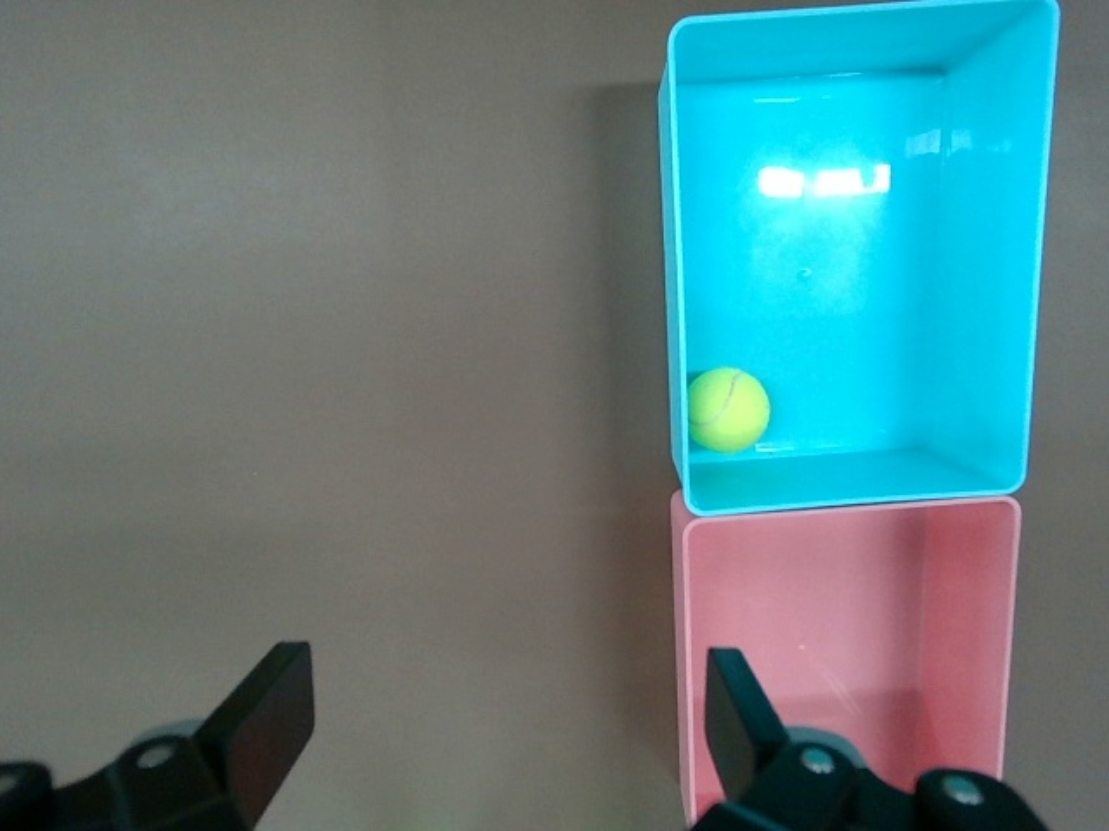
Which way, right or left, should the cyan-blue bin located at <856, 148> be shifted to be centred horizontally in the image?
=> left
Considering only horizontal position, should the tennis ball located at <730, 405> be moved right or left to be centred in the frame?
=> left
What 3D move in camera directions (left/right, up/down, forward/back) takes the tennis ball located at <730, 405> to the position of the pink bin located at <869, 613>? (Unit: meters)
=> right: 0.150 / down: 0.184 / forward: 0.098
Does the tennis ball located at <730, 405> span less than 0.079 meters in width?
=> yep
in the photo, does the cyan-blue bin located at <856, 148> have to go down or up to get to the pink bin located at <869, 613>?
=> down
